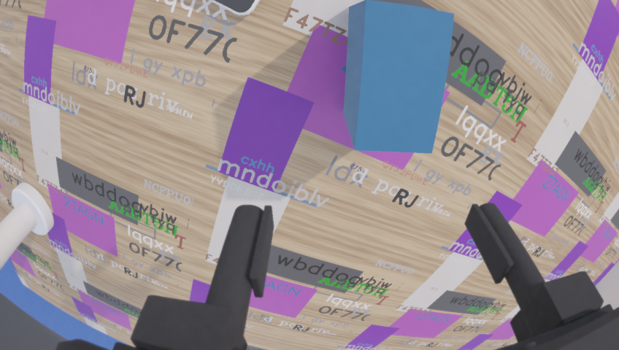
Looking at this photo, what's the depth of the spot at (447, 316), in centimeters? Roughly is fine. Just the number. 40
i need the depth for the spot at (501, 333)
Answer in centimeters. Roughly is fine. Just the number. 47
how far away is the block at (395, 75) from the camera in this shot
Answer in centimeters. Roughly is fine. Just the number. 14
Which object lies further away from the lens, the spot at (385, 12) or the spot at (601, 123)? spot at (601, 123)
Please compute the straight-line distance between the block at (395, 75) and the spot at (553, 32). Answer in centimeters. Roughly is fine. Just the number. 21
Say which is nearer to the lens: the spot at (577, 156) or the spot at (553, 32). spot at (553, 32)
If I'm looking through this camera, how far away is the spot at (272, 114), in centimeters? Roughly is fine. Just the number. 23
